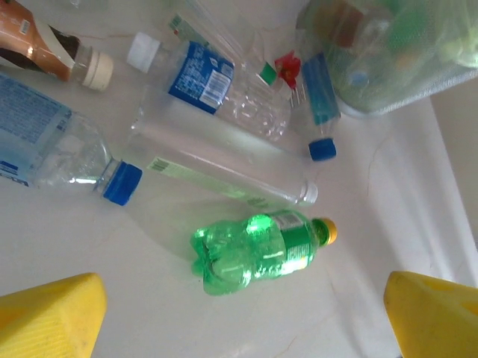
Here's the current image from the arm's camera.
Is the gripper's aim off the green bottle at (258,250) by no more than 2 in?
No.
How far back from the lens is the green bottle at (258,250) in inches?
About 9.7 in.
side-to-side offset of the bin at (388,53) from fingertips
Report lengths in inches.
Right by 6.8 in.
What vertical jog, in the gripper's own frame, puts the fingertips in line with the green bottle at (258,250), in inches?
Down by 3.5 in.
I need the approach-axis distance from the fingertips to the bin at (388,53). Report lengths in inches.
About 12.0 in.
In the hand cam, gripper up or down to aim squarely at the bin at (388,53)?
Up.
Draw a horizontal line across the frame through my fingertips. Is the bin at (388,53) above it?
Yes.
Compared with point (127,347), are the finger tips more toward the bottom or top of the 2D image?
Top.
